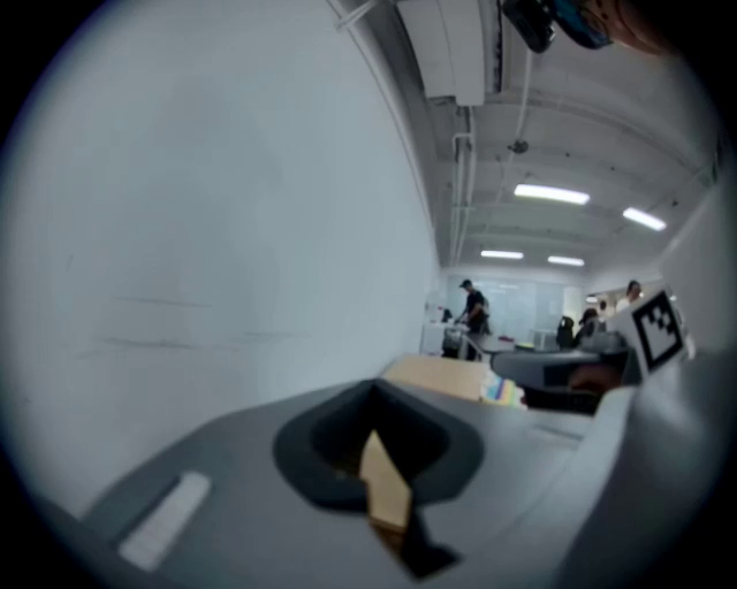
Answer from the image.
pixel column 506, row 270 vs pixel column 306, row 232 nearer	Pixel column 306, row 232.
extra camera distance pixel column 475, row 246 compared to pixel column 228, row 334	15.0 ft.
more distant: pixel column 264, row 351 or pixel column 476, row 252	Pixel column 476, row 252.
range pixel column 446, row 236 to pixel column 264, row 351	15.9 ft.
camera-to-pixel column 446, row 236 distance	14.0 ft.
